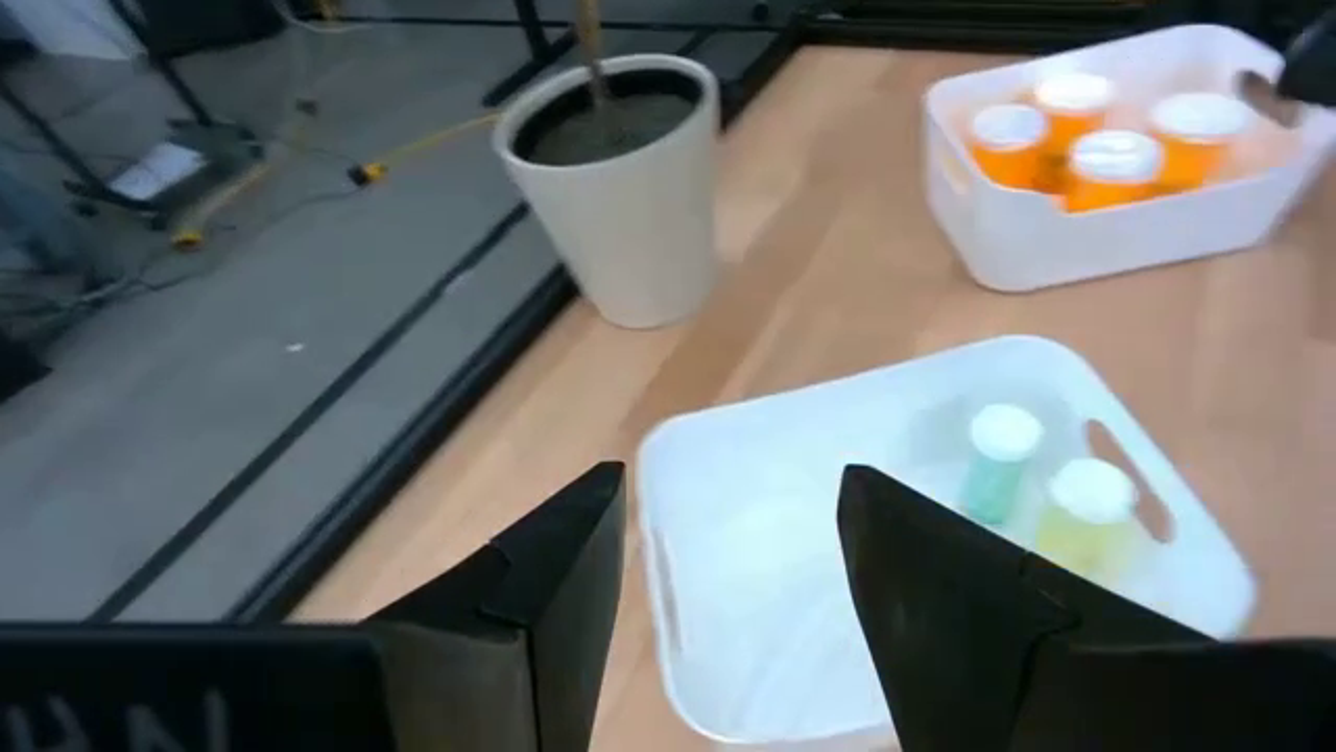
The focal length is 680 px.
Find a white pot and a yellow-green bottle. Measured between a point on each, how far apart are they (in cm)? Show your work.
White pot: at (616, 189), depth ≈ 37.4 cm
Yellow-green bottle: at (1088, 514), depth ≈ 26.3 cm
Gap in the image plane ≈ 25.1 cm
Depth gap = 37.4 − 26.3 = 11.1 cm
Distance = √(gap in the image plane² + depth gap²) = √(25.1² + 11.1²) = 27.4 cm
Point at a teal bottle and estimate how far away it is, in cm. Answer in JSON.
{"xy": [998, 460], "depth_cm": 29.0}
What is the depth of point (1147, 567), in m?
0.266
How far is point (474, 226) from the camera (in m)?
2.236
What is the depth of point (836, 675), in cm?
29.8
